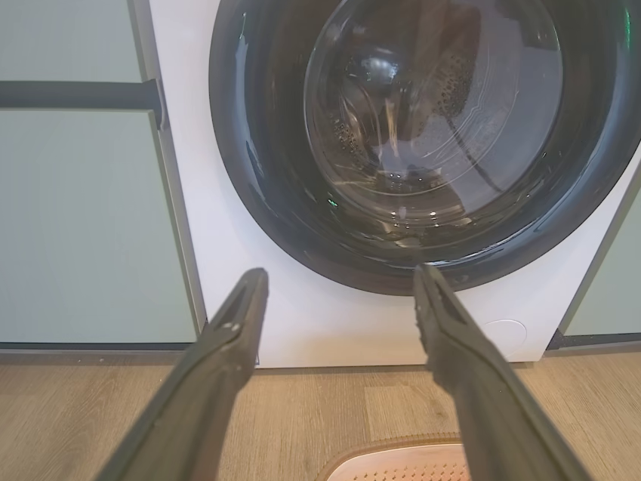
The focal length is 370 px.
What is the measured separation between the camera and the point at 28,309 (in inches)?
23.07

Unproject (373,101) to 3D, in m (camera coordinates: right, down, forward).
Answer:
(0.063, -0.166, 0.434)

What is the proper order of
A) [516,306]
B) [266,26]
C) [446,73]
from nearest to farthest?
[266,26]
[446,73]
[516,306]

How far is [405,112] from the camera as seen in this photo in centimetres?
44.2

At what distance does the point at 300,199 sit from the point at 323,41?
0.580ft

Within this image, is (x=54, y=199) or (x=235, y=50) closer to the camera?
(x=235, y=50)

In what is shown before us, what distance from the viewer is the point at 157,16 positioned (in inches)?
14.28

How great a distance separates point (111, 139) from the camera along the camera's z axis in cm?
43.8

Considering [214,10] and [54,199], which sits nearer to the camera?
[214,10]

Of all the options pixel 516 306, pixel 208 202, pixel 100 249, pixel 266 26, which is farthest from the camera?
pixel 516 306

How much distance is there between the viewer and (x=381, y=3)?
14.51 inches

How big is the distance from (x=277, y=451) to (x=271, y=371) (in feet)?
0.47

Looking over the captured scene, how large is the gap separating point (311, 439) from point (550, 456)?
598mm

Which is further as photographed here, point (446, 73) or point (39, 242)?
point (39, 242)

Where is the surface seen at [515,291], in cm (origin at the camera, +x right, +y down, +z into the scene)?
(31.0, 8.2, 56.9)

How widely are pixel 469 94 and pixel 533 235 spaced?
0.20 meters

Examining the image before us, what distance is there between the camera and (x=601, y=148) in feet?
1.33

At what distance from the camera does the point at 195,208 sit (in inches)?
18.92

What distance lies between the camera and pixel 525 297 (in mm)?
579

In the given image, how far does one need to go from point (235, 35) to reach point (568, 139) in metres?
0.39

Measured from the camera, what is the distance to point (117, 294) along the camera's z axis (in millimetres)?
572

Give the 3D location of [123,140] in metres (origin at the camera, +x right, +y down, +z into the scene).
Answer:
(-0.227, -0.116, 0.439)

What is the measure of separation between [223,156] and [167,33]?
0.427 feet
